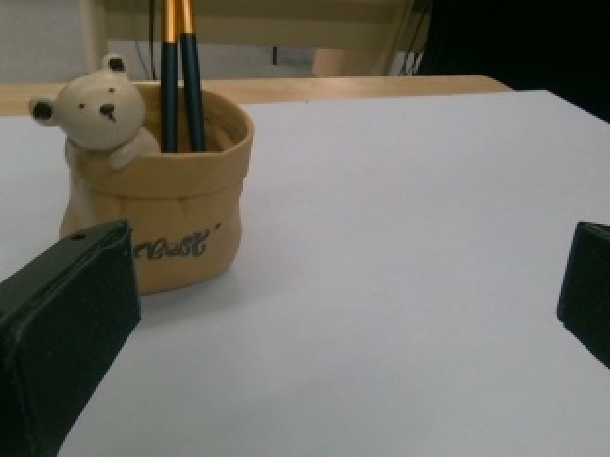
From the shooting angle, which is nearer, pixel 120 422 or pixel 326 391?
pixel 120 422

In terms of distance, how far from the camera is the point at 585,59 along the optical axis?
1030mm

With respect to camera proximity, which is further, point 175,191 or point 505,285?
point 505,285

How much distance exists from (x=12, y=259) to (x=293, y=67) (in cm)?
238.2

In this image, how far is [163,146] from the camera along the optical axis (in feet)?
0.621

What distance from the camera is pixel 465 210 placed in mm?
318

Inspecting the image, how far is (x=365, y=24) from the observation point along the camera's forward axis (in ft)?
5.753

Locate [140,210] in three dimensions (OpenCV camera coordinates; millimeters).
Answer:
(-65, -7, 167)

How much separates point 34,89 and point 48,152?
0.473 feet

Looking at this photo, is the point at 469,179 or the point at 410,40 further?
the point at 410,40

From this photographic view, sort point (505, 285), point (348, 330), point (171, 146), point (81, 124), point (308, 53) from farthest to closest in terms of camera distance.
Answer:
point (308, 53) → point (505, 285) → point (348, 330) → point (171, 146) → point (81, 124)

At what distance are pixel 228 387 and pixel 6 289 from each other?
0.411 ft

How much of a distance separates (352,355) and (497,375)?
73 mm

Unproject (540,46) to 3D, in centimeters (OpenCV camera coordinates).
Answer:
(63.2, -49.0, 113.8)

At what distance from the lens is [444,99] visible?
492 millimetres

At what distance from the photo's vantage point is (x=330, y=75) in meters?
2.215

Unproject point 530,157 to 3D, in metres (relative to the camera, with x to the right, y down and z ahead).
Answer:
(0.220, -0.069, 0.414)

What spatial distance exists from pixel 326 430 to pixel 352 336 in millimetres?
50

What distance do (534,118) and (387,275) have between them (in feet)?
1.218

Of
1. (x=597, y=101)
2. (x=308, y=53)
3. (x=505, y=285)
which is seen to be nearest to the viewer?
(x=505, y=285)

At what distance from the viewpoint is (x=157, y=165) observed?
158 mm

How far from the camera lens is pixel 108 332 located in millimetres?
80

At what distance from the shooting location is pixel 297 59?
250.2 centimetres
